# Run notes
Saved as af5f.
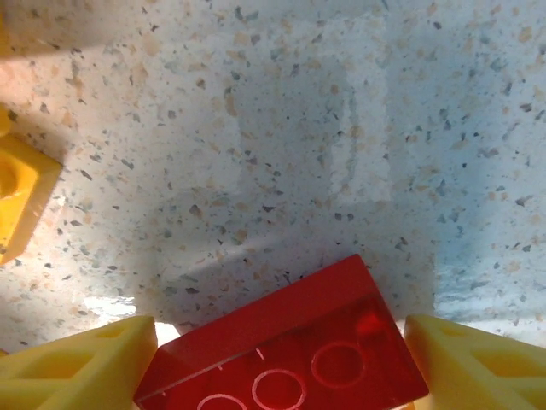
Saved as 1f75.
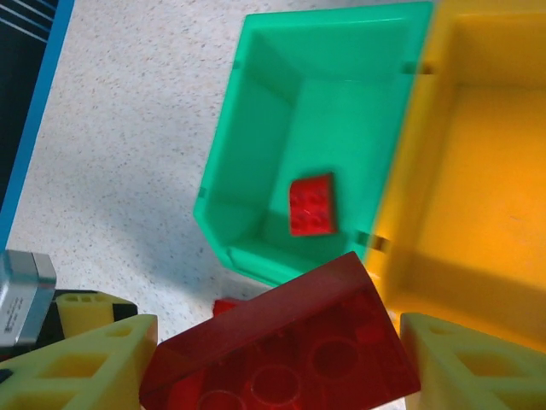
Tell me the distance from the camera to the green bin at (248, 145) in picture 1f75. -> 246mm
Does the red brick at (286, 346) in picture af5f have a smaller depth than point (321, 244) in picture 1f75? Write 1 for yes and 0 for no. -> 1
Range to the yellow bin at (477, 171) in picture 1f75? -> 211mm
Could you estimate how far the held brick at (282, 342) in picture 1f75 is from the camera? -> 79mm
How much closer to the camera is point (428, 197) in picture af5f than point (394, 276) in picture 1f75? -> 105mm
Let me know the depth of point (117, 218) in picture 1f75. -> 398mm
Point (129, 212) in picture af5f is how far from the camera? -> 91mm
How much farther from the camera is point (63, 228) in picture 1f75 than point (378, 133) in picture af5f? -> 372mm
